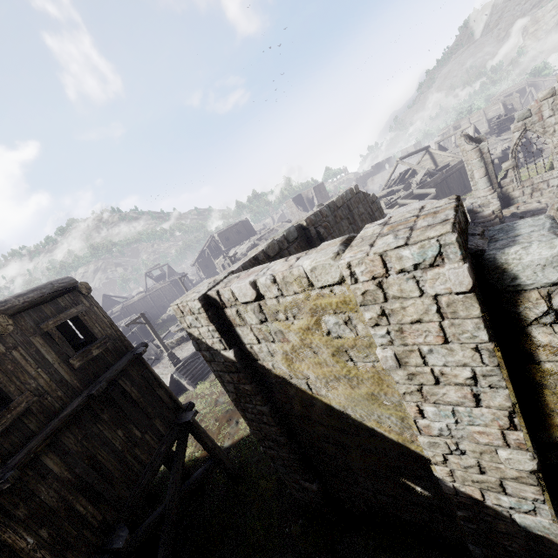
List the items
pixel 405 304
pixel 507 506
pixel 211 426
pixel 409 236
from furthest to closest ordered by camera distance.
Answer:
pixel 211 426, pixel 507 506, pixel 405 304, pixel 409 236

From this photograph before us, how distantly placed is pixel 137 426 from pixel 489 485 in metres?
8.35

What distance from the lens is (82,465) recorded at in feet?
21.4

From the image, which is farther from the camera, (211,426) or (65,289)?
(211,426)

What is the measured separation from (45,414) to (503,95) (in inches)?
3901

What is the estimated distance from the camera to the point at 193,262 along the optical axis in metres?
50.0

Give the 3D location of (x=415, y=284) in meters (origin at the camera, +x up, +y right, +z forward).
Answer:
(-0.06, 1.53, 3.13)

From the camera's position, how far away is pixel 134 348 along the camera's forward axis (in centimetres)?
911

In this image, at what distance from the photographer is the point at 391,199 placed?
94.8 ft

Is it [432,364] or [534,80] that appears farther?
[534,80]

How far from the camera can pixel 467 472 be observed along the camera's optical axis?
4.09 metres

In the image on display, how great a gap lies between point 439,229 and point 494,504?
4328mm

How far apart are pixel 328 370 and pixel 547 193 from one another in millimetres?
20290

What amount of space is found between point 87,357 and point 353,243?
7798 millimetres

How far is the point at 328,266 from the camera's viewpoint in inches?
156

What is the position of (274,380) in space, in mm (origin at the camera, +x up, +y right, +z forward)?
(-2287, -108, 6281)

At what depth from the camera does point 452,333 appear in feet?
10.4

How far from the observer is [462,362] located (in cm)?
329

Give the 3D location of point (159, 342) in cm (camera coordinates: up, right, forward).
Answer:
(-476, -903, 2102)

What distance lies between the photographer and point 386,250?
123 inches

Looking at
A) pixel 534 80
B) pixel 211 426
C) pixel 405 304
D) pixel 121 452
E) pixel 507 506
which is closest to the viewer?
pixel 405 304

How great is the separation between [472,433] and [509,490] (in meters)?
1.06

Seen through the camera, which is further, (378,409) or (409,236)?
(378,409)
